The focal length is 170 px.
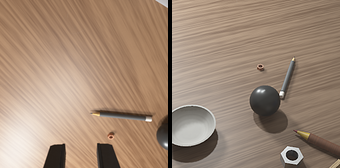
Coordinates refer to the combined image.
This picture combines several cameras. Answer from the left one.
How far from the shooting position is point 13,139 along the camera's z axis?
39.0cm

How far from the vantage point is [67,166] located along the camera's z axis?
1.461 feet

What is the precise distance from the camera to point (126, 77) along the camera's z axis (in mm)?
311

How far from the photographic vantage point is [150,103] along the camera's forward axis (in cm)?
34.3

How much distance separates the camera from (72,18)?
25.6cm

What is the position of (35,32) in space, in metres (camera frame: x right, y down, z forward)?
(-0.078, -0.083, 0.265)

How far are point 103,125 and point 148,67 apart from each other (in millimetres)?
159

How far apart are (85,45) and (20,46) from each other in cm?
11.0

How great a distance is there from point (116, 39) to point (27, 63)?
0.16m

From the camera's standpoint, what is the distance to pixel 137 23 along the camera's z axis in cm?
26.2

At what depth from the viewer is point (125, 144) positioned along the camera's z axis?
15.94 inches

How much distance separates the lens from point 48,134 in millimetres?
384

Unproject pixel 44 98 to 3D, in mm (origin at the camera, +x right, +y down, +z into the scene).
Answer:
(-79, 30, 332)

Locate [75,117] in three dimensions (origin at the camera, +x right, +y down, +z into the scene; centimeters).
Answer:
(-1.8, 7.3, 35.9)

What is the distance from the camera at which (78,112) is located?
0.35 metres
